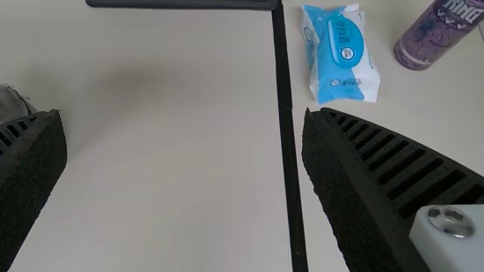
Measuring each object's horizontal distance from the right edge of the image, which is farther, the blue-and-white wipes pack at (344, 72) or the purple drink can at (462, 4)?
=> the blue-and-white wipes pack
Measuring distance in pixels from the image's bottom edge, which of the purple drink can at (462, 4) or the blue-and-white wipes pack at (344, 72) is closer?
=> the blue-and-white wipes pack
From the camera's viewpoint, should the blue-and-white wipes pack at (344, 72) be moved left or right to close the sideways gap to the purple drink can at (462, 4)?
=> right
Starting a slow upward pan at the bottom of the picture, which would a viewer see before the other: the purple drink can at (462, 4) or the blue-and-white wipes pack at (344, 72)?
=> the blue-and-white wipes pack
